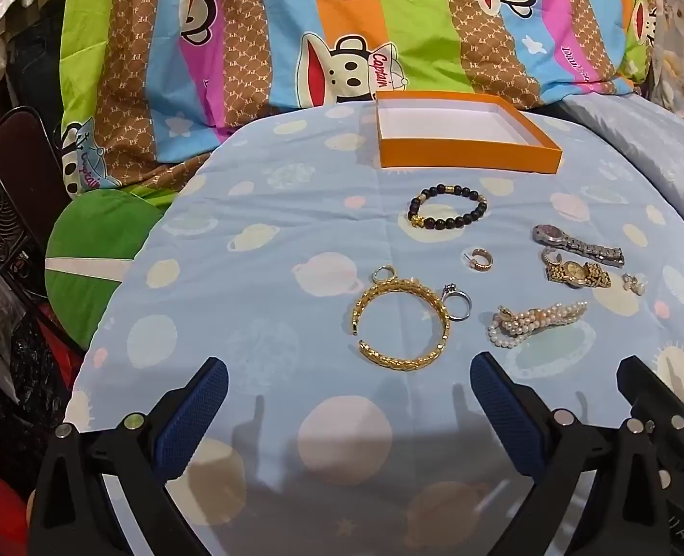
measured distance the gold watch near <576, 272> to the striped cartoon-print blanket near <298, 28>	58.7 centimetres.
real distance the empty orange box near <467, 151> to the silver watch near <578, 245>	14.3 centimetres.
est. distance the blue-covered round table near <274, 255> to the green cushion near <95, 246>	38.1 centimetres.
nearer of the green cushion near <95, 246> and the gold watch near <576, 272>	The gold watch.
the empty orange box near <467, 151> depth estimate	26.1 centimetres.
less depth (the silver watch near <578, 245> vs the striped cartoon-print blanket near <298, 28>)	The silver watch.
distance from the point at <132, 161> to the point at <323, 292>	54.0 centimetres.
